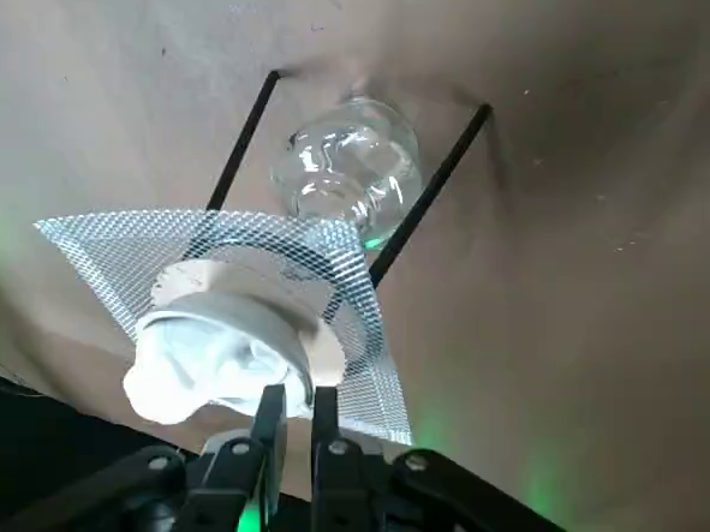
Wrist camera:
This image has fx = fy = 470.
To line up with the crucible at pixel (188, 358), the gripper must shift left.
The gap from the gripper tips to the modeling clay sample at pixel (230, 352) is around 0.031 m.
